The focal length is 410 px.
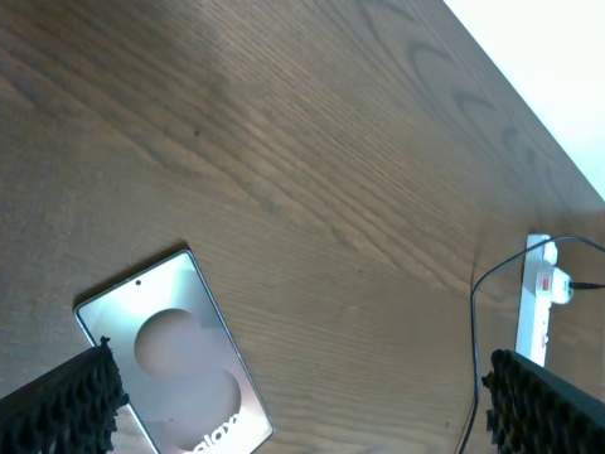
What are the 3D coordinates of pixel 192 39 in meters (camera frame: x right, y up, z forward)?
(-0.079, 0.135, 0.296)

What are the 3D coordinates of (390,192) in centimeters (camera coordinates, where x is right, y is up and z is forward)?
(9.3, 3.7, 43.2)

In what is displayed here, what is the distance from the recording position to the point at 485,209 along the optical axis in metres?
0.56

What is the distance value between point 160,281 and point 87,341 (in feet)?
0.17

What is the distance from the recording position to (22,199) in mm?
230

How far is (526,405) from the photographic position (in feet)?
0.26

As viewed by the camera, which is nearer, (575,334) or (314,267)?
(314,267)

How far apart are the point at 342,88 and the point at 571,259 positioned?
65.1 cm

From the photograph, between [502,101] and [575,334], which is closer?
[502,101]

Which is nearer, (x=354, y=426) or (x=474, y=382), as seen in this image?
(x=354, y=426)

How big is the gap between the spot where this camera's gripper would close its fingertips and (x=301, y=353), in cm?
26.6

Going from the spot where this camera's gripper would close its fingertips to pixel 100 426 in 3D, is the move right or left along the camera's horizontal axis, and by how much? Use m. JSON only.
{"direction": "left", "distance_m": 0.044}

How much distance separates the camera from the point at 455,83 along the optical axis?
52.3 centimetres

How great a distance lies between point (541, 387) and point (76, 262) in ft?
0.81

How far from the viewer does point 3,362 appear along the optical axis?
0.732ft

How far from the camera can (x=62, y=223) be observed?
24.2 cm

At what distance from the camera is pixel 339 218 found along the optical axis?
15.10 inches

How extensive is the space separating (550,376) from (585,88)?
697 mm

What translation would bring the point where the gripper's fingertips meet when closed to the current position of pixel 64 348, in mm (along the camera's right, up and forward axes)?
(-140, -37, 146)

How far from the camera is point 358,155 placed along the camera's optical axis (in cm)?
40.2

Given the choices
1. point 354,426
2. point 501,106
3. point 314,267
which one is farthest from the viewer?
point 501,106

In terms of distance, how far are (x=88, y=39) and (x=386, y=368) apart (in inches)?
14.88

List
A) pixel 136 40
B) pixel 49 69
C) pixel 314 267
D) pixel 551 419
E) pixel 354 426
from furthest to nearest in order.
pixel 354 426
pixel 314 267
pixel 136 40
pixel 49 69
pixel 551 419

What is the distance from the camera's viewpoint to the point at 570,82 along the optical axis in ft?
1.97

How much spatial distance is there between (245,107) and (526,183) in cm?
52.5

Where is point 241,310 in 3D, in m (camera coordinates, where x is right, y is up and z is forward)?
(-0.046, -0.064, 0.315)

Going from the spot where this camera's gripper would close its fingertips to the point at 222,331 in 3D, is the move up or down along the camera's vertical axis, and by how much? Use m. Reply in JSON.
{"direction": "down", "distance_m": 0.040}
